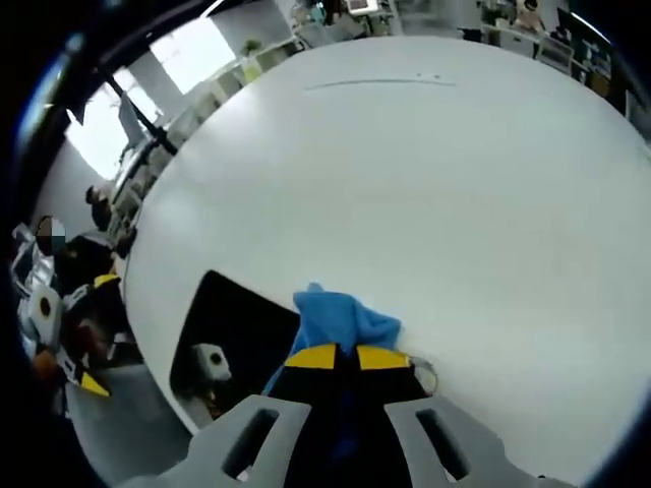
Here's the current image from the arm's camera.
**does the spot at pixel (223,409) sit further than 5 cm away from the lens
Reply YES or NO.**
YES.

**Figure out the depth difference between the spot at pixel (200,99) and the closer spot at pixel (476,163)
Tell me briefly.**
Around 290.3 cm, I think.

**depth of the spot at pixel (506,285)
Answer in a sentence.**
The camera is 11.4 cm from the spot at pixel (506,285).

